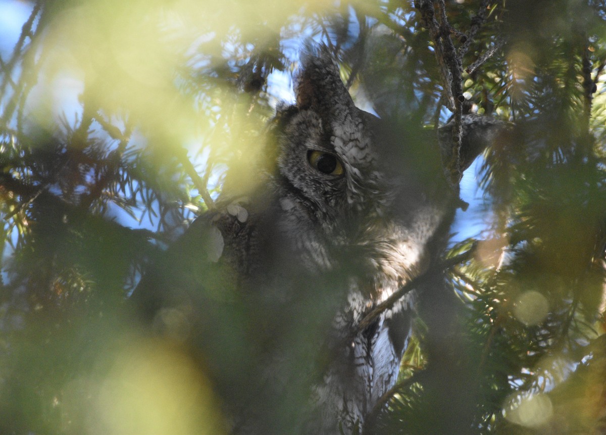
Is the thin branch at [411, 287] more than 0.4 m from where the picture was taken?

no

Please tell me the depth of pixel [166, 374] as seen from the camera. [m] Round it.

0.24 m

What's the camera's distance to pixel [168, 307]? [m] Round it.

0.24 m

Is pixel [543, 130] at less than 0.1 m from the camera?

no

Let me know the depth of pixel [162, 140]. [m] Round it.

0.26 m

